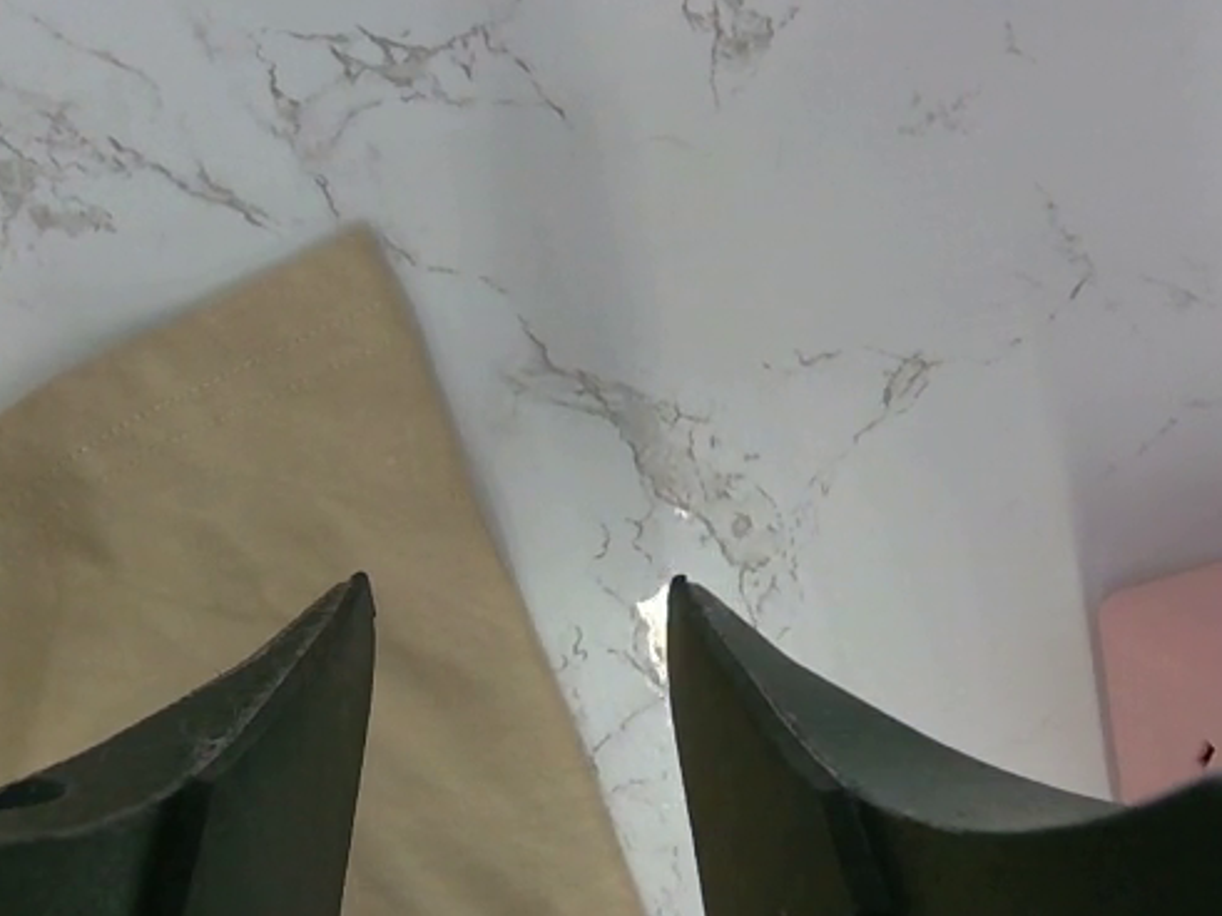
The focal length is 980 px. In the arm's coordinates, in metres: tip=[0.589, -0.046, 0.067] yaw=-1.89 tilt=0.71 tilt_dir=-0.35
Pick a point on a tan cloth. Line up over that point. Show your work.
Tan cloth: at (113, 541)
Spot straight below the gripper: (514, 537)
Gap right in the picture: about -0.080 m
Gap up in the picture: about 0.001 m
Picture right, in the arm's axes = (cos(yaw), sin(yaw)) = (cos(-1.89), sin(-1.89)) = (-0.314, -0.949)
Picture up, in the arm's axes = (-sin(yaw), cos(yaw)) = (0.949, -0.314)
Move = gap right * picture right + gap up * picture up = -0.080 * (-0.314, -0.949) + 0.001 * (0.949, -0.314) = (0.026, 0.076) m
Goal = tip + move = (0.589, -0.046) + (0.026, 0.076) = (0.615, 0.030) m
Distance to move = sqrt(0.026^2 + 0.076^2) = 0.080 m
Lined up before moving (within 0.02 m)? 0.080 >= 0.02, so no
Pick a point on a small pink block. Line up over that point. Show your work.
Small pink block: at (1213, 653)
Spot straight below the gripper: (514, 537)
Gap right in the picture: about 0.122 m
Gap up in the picture: about -0.015 m
Picture right, in the arm's axes = (cos(yaw), sin(yaw)) = (cos(-1.89), sin(-1.89)) = (-0.314, -0.949)
Picture up, in the arm's axes = (-sin(yaw), cos(yaw)) = (0.949, -0.314)
Move = gap right * picture right + gap up * picture up = 0.122 * (-0.314, -0.949) + (-0.015) * (0.949, -0.314) = (-0.053, -0.111) m
Goal = tip + move = (0.589, -0.046) + (-0.053, -0.111) = (0.536, -0.157) m
Distance to move = sqrt((-0.053)^2 + (-0.111)^2) = 0.123 m
Lined up before moving (within 0.02 m)? 0.123 >= 0.02, so no
